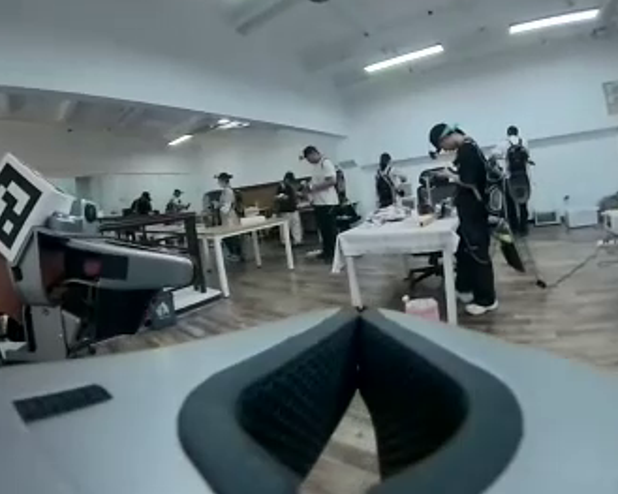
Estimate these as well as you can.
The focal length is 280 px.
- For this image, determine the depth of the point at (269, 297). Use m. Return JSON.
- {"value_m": 3.078}
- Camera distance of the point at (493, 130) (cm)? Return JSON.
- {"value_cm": 359.6}
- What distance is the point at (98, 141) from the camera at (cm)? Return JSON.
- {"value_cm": 467.7}
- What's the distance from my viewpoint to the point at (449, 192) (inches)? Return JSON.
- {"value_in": 96.6}
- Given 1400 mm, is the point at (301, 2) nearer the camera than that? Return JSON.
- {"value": false}
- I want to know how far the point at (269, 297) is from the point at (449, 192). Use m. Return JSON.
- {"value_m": 2.114}
